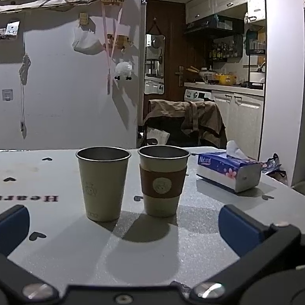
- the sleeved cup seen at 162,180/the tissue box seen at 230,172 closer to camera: The sleeved cup
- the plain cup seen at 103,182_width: 2.5 inches
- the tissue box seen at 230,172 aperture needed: 2.7 inches
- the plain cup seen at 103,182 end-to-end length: 4.7 inches
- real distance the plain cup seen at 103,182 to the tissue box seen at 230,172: 10.5 inches
